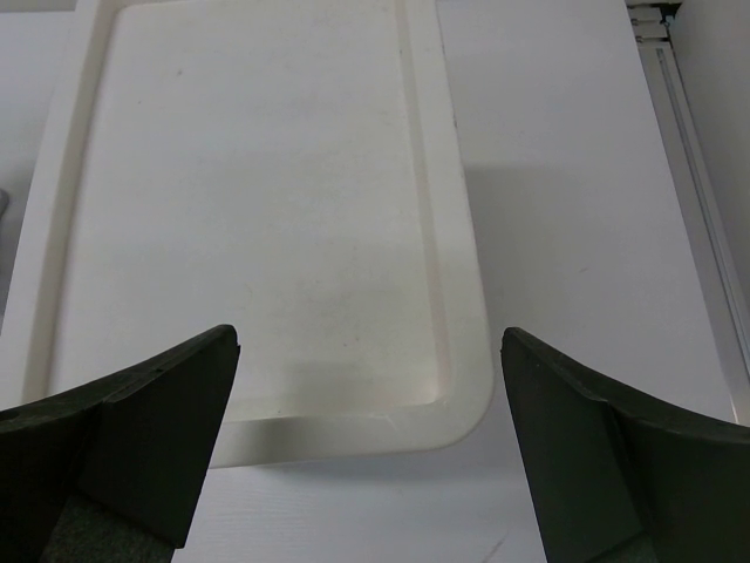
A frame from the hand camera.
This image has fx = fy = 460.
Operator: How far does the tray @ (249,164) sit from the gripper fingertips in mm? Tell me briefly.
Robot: approx 121 mm
